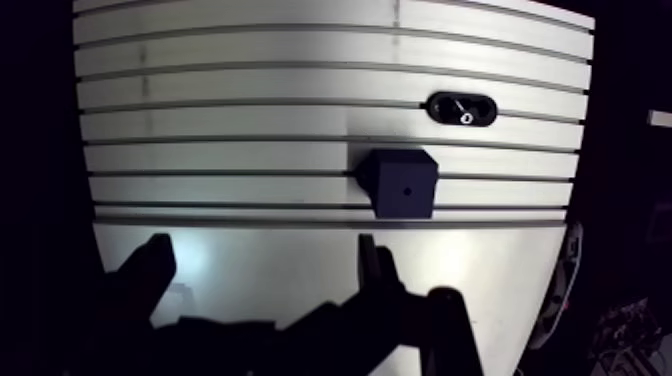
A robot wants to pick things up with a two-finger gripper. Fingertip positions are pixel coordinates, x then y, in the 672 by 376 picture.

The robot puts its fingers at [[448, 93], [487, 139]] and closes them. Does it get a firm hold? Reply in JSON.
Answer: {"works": true}

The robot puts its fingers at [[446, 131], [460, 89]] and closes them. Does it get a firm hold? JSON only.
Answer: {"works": true}

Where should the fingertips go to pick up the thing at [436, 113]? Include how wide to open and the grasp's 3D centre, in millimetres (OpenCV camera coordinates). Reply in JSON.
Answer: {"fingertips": [[460, 89], [476, 135]], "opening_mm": 69, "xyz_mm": [183, -116, 484]}

